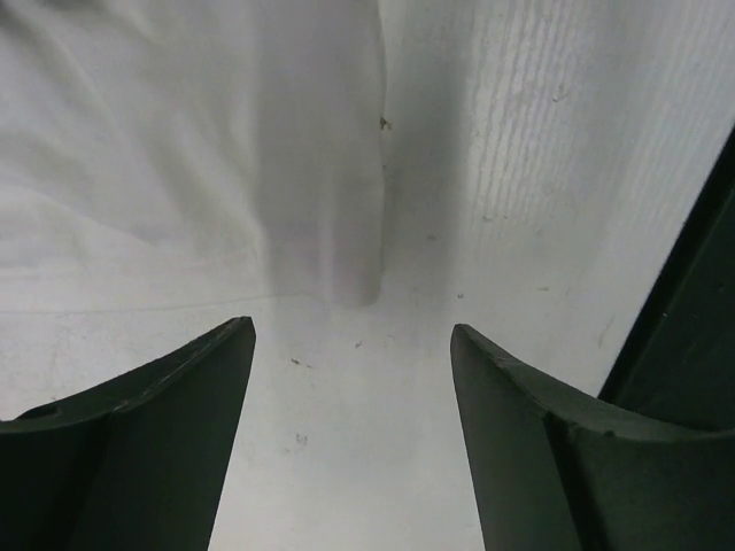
From the camera's viewpoint, the farther of the point at (157, 435) and the white cloth at pixel (195, 149) is the white cloth at pixel (195, 149).
From where the picture was taken, the point at (356, 346) is about 20 cm away.
The offset in depth of the point at (334, 424) relative to the point at (41, 113) is 7 cm.
